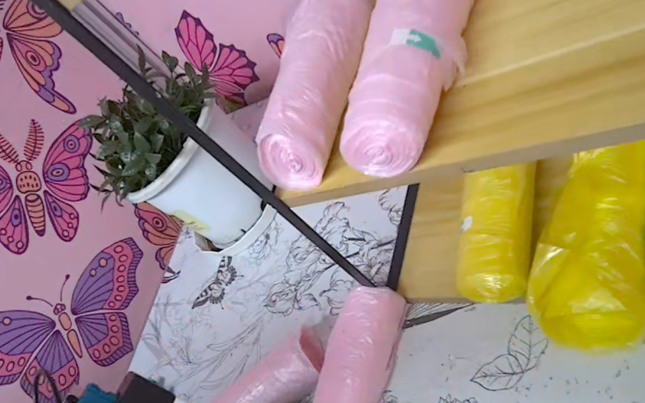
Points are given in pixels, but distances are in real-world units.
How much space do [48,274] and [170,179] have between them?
0.905 feet

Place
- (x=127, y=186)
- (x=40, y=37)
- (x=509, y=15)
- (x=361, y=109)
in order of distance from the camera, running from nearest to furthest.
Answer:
1. (x=361, y=109)
2. (x=509, y=15)
3. (x=127, y=186)
4. (x=40, y=37)

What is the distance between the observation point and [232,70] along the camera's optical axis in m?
0.867

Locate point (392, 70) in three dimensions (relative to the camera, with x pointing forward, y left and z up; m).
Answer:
(0.278, -0.036, 0.062)

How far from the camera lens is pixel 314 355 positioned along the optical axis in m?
0.468

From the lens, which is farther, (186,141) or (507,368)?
(186,141)

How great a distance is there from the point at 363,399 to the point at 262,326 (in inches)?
7.77

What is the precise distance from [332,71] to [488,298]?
7.60 inches

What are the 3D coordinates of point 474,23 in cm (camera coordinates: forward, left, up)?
(32.9, -9.3, 9.9)

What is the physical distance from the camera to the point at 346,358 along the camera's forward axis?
0.423 m

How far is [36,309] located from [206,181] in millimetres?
312

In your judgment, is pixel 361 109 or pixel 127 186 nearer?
pixel 361 109

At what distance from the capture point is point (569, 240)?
33.0 cm

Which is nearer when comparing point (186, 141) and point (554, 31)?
point (554, 31)

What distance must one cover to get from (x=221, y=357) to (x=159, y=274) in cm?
30.7

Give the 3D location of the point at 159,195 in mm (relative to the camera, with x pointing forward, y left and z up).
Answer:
(615, 191, 4)

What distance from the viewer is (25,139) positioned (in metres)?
0.733

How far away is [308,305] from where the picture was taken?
1.798ft

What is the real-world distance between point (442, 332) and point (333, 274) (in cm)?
15.4

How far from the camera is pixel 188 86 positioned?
0.629 meters

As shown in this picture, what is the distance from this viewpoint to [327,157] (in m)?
0.336

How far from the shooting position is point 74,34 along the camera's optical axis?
276 millimetres

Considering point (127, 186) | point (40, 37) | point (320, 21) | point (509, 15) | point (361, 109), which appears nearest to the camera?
point (361, 109)
